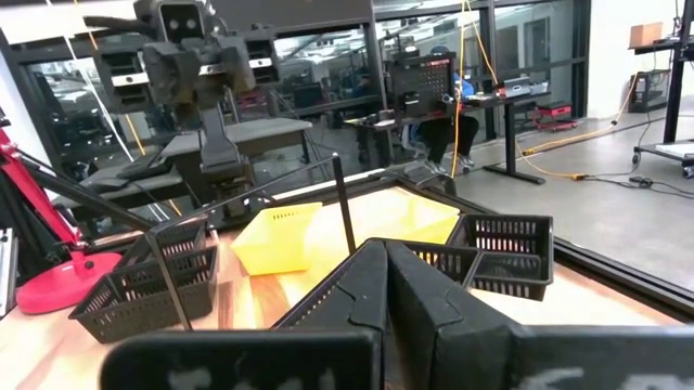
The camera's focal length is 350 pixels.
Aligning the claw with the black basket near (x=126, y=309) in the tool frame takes 0.28 m left and 0.21 m down.
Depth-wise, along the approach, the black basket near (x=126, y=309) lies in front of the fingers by 0.24 m.
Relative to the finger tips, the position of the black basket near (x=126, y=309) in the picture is lower.
